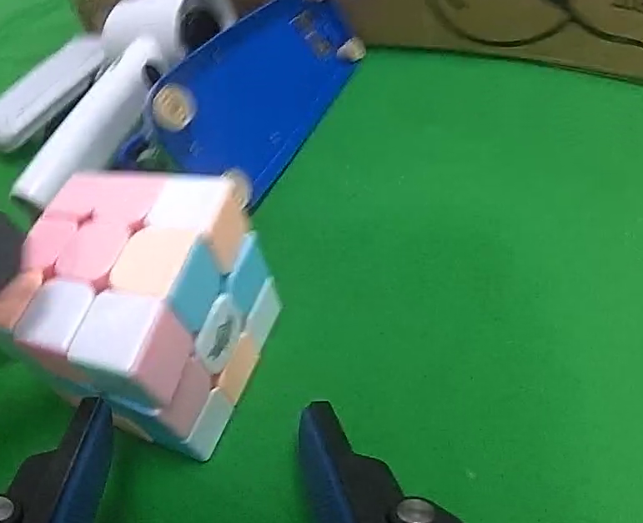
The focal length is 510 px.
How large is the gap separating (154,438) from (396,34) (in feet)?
0.720

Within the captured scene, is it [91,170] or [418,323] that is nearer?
[418,323]

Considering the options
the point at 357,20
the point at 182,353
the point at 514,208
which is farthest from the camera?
the point at 357,20

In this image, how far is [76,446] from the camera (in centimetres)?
8.9

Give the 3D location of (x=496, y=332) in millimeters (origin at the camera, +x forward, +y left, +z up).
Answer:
(151, -55, -21)

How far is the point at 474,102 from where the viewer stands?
0.223m

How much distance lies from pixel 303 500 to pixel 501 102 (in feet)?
0.612

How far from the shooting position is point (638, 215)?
6.69 inches

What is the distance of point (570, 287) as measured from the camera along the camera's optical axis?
6.16 inches

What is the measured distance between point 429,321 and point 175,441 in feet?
0.273

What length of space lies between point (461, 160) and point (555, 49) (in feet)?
0.303

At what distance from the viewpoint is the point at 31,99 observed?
0.250 m

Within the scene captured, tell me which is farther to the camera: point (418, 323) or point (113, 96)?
point (113, 96)

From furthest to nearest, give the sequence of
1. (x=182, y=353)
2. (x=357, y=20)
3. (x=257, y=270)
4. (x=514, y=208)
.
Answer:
(x=357, y=20), (x=514, y=208), (x=257, y=270), (x=182, y=353)

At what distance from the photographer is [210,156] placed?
184 millimetres

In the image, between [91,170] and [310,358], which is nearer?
[310,358]

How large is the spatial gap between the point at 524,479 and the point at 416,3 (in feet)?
0.687

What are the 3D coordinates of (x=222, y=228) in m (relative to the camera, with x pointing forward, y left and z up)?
(0.122, 0.024, 0.008)

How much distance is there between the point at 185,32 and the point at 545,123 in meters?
0.177

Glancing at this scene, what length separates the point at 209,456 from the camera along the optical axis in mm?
138

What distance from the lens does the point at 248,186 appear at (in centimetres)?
19.7

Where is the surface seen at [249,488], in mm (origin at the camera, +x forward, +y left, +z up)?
(131, 18, -62)

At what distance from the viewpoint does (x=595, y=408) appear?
13.1 cm
